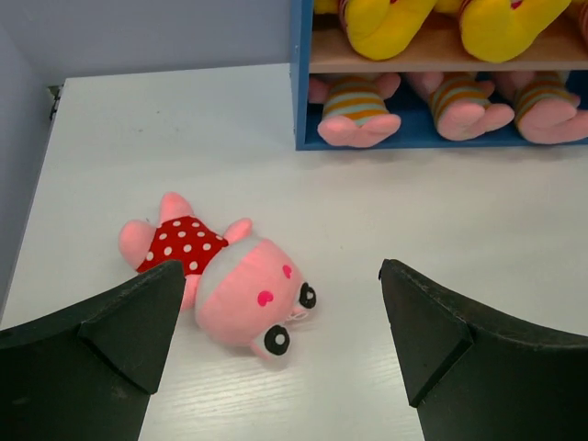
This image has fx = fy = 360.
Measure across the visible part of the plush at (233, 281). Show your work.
True size ≈ 18.1 cm
Edge pixels: (159, 215), (286, 328)
Size in the image = √((286 - 159)² + (328 - 215)²) = 170 px
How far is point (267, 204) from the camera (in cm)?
46.3
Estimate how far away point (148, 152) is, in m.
0.501
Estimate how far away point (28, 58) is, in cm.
54.4
